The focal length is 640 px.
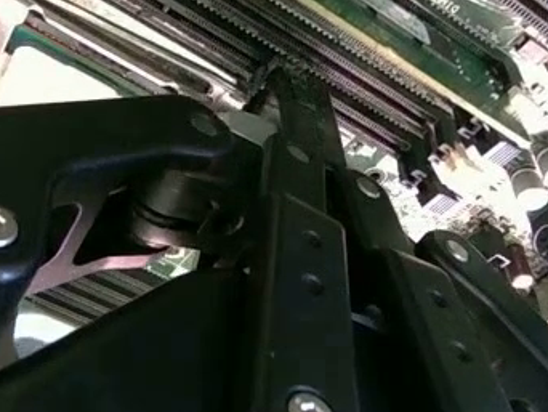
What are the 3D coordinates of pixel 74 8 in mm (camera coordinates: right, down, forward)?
(-47, -46, 144)

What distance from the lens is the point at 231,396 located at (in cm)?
7.2

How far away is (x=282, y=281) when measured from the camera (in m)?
0.083

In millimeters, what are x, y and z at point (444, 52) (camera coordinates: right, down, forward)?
(35, -32, 130)

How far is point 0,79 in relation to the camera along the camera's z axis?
0.154m

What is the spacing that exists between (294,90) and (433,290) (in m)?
0.065

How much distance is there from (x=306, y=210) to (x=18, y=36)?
0.091 meters

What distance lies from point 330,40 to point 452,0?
2.9 centimetres

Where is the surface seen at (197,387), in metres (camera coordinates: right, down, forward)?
(-0.009, 0.020, 0.072)

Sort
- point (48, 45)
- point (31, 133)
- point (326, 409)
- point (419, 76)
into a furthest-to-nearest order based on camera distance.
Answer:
point (48, 45) → point (419, 76) → point (31, 133) → point (326, 409)

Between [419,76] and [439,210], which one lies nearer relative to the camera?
[419,76]

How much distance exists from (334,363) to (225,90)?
9.9cm

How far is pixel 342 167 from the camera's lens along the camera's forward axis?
129 millimetres

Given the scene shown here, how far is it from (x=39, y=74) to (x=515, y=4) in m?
0.110

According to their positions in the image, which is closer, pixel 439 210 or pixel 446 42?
pixel 446 42

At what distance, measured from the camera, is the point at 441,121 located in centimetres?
15.7

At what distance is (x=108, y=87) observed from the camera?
6.07 inches

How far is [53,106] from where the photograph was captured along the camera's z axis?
0.098 m

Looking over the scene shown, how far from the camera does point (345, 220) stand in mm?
117

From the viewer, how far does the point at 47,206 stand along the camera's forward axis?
0.266ft

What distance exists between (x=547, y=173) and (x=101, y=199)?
11.8 cm

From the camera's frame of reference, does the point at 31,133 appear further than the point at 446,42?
No

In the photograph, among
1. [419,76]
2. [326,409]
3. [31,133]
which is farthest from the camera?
[419,76]
